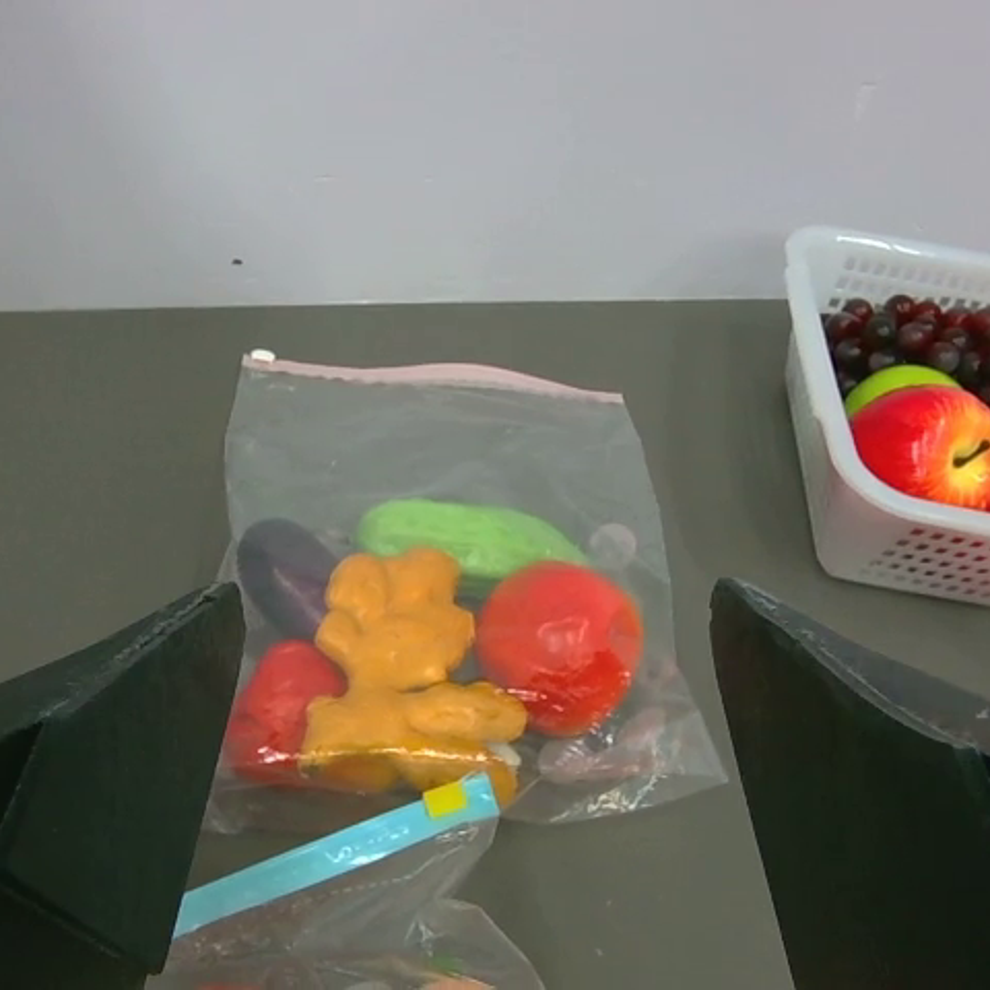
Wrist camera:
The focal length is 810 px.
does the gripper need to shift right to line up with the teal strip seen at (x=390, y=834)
no
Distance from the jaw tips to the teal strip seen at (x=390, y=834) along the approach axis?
approximately 1.1 cm
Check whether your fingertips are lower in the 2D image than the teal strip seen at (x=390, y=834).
no
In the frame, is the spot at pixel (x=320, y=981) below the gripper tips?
yes
